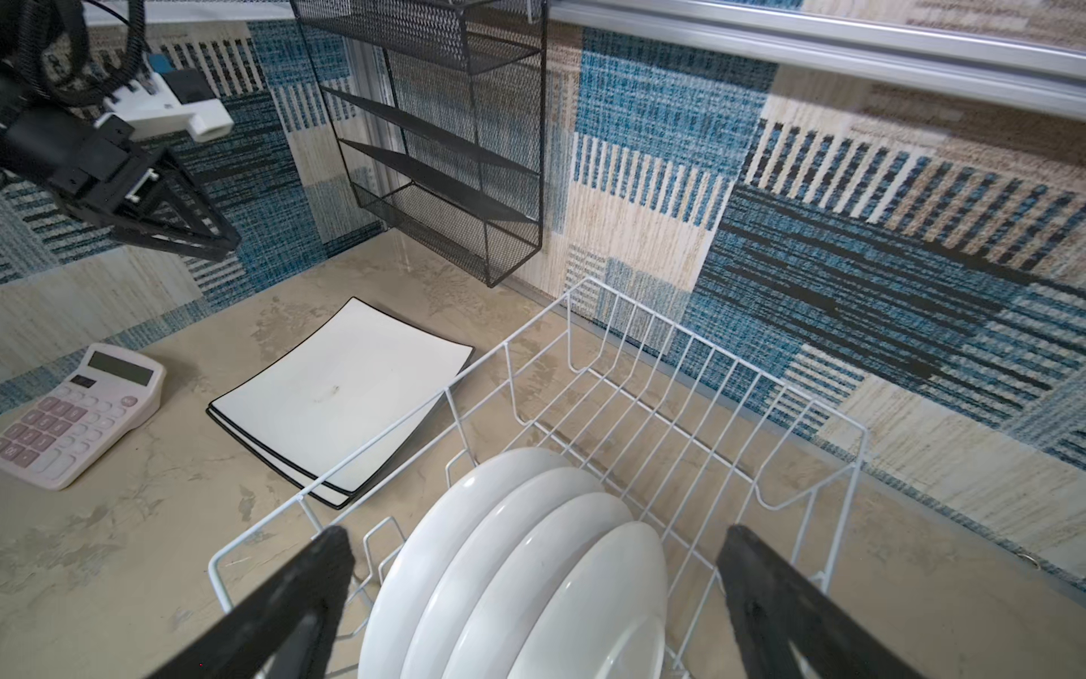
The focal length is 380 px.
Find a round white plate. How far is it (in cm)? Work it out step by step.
Position in the image: (552, 548)
Endpoints: (501, 565), (547, 601)
Apparent size = √((547 − 501)² + (601 − 565)²) = 58 px
True size ≈ 3.0 cm
Depth = focal length × true size / apparent size = 380 × 3.0 / 58 = 19.7 cm
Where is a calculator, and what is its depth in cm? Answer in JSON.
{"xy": [107, 397], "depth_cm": 44.9}
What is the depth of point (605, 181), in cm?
52.2
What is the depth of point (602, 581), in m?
0.21
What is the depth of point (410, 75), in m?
0.64
